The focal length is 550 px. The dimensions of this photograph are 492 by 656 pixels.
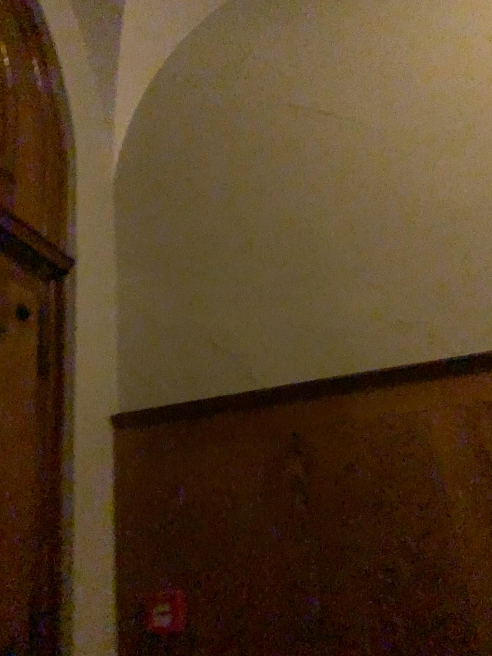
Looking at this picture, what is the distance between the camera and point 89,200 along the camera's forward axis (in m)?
2.54

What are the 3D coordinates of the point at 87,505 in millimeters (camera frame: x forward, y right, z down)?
(2020, -581, 677)

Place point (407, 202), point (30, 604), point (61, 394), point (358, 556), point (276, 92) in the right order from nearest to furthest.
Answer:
point (30, 604) < point (358, 556) < point (61, 394) < point (407, 202) < point (276, 92)

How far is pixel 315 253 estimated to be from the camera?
2385 millimetres

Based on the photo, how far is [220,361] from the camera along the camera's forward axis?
7.70ft

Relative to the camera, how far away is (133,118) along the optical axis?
9.53ft

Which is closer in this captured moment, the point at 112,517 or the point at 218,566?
the point at 218,566

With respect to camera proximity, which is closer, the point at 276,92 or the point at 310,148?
the point at 310,148

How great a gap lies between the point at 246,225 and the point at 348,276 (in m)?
0.55

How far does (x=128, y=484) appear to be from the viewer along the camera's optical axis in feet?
7.36

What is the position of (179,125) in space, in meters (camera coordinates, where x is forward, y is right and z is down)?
(2.83, -0.34, -1.01)

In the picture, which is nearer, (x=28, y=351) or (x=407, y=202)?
(x=28, y=351)

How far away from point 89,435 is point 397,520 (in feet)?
3.89

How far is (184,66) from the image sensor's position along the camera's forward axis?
2951 millimetres

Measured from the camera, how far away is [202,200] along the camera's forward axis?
8.66 ft

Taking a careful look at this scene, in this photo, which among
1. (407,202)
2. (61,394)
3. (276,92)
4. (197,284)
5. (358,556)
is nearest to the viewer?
(358,556)

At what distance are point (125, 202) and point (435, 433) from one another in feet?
5.93

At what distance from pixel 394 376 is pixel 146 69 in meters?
2.09

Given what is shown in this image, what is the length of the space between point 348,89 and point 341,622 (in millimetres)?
2262

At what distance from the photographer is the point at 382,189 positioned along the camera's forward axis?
239 centimetres

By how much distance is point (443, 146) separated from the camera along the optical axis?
2381mm

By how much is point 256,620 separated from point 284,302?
47.9 inches

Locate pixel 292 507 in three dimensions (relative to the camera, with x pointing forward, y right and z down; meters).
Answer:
(2.03, 0.18, 0.69)
